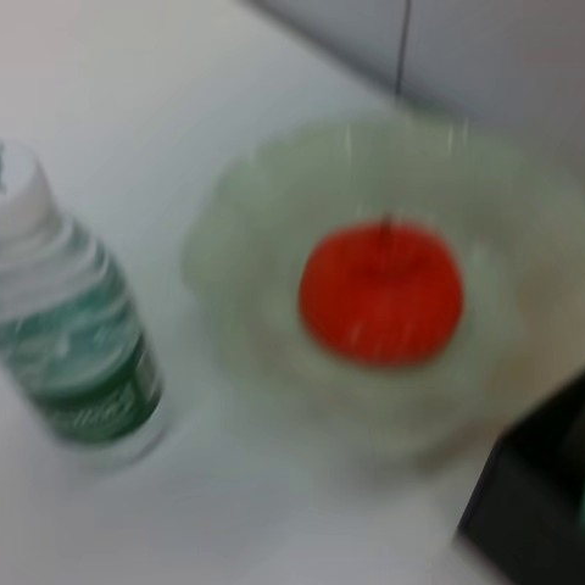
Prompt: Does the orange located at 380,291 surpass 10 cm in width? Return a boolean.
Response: false

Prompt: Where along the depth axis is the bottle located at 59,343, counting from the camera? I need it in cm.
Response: Around 27.5 cm.

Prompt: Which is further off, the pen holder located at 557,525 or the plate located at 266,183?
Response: The more distant is the plate.

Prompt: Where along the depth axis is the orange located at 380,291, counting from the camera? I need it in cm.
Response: It's about 35.7 cm away.

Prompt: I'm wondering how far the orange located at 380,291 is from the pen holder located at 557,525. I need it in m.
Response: 0.142 m or so.

